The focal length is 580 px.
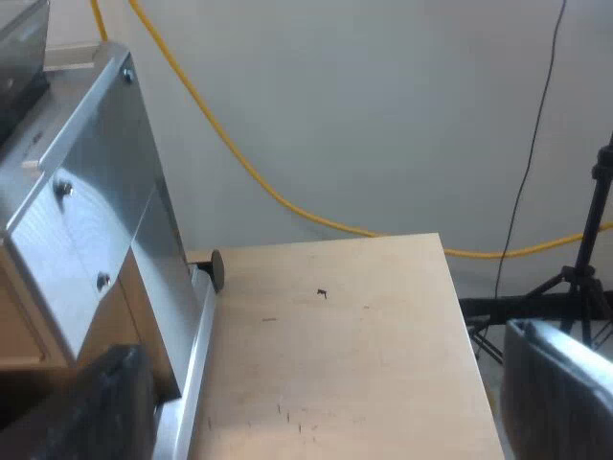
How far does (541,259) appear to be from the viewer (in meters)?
1.313

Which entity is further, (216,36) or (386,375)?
(216,36)

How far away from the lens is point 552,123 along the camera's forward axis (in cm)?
108.7

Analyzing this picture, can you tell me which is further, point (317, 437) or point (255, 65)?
point (255, 65)

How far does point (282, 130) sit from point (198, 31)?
0.231 meters

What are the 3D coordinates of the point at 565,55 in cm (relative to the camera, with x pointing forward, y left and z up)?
(100.5, -42.6, 31.6)

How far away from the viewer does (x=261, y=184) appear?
3.889ft

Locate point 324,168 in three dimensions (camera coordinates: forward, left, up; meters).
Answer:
(1.173, -0.018, 0.145)

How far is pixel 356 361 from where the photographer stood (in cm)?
61.7

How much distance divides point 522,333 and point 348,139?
1050 millimetres

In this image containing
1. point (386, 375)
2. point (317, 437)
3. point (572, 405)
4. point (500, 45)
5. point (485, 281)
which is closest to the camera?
point (572, 405)

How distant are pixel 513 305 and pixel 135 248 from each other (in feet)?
3.884

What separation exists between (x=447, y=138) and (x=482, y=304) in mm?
504

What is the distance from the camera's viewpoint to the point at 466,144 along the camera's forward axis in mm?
1124

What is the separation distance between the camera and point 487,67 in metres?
1.026

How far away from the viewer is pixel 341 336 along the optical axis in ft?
2.120

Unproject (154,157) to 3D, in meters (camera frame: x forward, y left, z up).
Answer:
(0.517, 0.141, 0.073)

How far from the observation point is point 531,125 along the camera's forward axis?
1.093 m

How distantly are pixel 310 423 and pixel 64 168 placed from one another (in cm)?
33.8

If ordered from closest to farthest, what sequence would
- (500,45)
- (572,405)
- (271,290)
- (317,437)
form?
(572,405)
(317,437)
(271,290)
(500,45)

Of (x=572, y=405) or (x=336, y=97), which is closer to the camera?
(x=572, y=405)

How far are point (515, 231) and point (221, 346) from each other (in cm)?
81.7

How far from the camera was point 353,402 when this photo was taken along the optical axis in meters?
0.577
